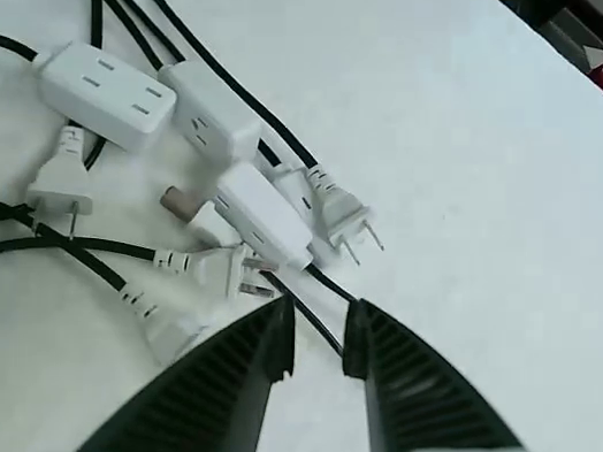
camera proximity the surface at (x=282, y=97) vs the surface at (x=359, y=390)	The surface at (x=359, y=390)
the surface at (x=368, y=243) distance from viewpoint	28.1 cm
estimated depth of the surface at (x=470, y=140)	34.6 cm
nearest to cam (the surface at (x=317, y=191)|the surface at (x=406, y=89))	The surface at (x=317, y=191)
